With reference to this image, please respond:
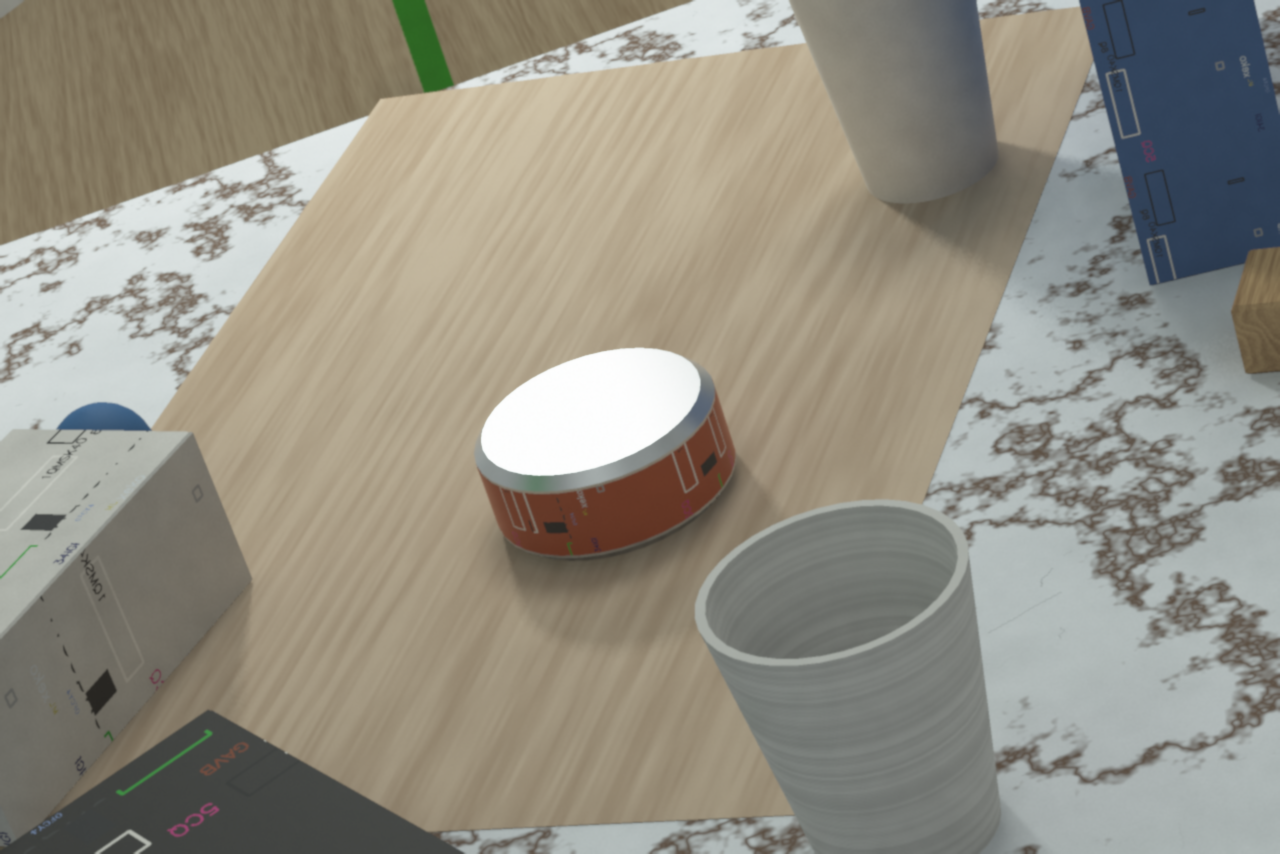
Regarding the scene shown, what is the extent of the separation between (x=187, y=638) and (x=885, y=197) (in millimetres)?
324

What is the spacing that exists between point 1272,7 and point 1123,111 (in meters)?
0.22

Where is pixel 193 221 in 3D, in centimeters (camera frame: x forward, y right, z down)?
(154.8, -18.9, -8.7)

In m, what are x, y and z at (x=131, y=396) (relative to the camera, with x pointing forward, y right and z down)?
(1.424, -0.198, -0.012)

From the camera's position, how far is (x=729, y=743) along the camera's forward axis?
110.8cm

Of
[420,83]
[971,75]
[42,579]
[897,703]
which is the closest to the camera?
[897,703]

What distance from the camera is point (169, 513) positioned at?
123.3 centimetres

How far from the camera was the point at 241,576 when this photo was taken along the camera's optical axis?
4.160 feet

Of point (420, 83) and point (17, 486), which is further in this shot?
point (420, 83)

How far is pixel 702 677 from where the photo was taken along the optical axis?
1143mm

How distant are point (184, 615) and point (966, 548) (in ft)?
1.13

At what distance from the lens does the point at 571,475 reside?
1203 millimetres

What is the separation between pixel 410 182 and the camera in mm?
1518

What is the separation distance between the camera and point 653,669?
3.787ft

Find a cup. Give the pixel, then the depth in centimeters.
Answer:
[872,707], 98.2 centimeters

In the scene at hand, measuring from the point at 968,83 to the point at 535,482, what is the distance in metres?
0.26

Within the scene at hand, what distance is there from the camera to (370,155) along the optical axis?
5.094ft

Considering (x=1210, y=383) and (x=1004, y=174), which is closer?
(x=1210, y=383)
